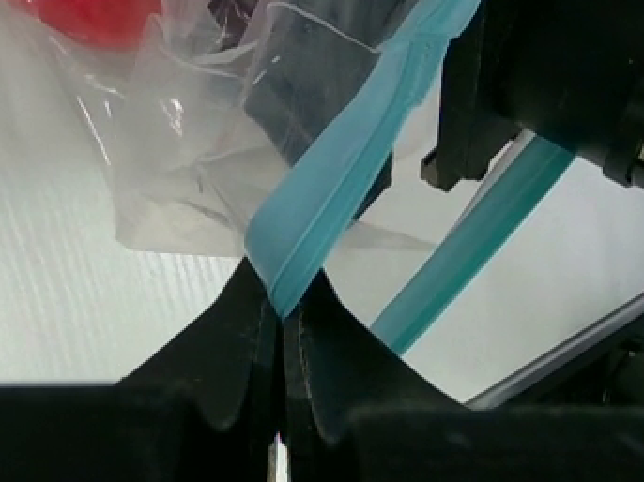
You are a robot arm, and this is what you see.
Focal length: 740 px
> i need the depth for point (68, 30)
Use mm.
253 millimeters
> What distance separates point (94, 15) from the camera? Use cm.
25.2 centimeters
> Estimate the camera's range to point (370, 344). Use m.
0.095 meters
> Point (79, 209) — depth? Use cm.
28.0 centimeters
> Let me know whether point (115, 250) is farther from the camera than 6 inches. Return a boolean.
true
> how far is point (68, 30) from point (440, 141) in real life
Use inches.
5.5 inches
